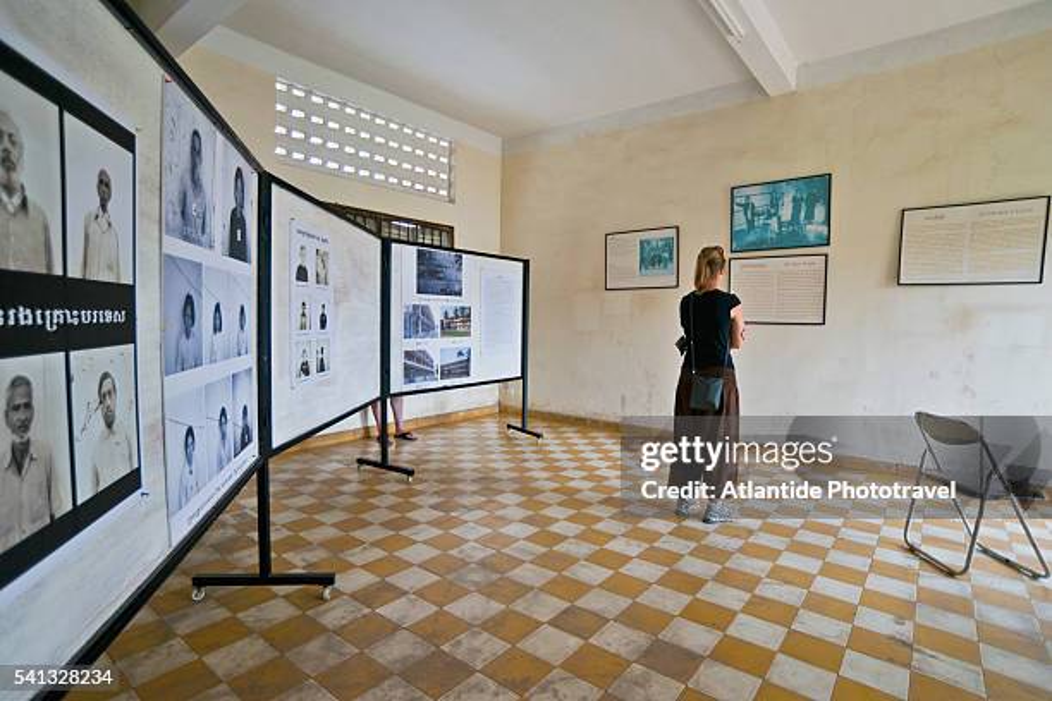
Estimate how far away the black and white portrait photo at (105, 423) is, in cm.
92.3
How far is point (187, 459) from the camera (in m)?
1.326
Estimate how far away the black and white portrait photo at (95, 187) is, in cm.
89.6
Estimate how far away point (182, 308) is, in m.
1.280
